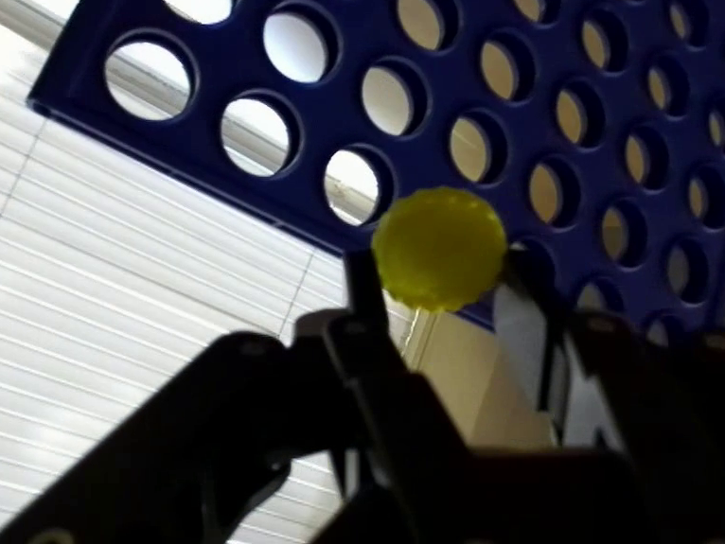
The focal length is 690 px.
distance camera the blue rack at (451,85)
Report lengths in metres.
0.237 metres

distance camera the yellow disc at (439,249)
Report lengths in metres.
0.159 metres

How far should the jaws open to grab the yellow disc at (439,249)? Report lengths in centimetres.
3.0 centimetres

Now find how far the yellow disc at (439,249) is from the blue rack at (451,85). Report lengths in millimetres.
95 millimetres

